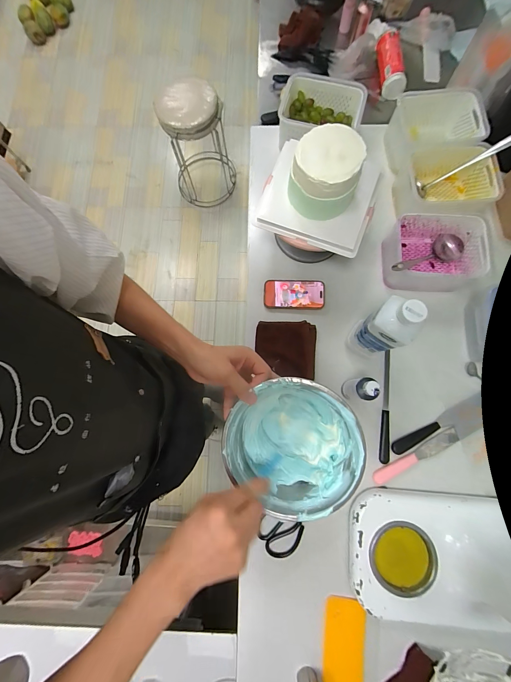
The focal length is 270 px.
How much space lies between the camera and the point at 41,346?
24.6 cm

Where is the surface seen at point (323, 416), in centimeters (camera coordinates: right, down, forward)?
(10.6, 11.9, 42.9)

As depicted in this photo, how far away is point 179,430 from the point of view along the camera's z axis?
1.635ft

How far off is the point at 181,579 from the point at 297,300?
0.56 metres

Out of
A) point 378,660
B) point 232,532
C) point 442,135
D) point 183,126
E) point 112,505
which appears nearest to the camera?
point 232,532

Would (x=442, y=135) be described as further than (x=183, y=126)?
No

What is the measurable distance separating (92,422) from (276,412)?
0.25 metres

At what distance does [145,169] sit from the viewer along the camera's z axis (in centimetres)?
165.6

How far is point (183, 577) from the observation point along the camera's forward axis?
0.28 m

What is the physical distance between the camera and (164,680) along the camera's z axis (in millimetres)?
550

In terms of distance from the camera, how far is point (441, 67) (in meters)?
0.83

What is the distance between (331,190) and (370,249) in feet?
0.90

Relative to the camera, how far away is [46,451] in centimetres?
23.9

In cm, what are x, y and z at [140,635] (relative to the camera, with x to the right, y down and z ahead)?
(-11.2, 28.8, 26.8)

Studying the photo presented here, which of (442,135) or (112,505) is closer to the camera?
(112,505)

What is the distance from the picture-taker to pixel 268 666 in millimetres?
545

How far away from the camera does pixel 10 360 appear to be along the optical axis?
0.21 metres

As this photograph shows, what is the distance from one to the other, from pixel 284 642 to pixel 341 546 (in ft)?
0.70

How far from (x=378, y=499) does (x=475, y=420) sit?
0.29m

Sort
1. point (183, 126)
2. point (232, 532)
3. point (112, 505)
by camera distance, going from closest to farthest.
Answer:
point (232, 532), point (112, 505), point (183, 126)

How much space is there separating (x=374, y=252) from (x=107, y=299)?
25.02 inches

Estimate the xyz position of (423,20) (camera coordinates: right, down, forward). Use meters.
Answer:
(0.479, -0.911, 0.780)

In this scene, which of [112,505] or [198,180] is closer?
[112,505]
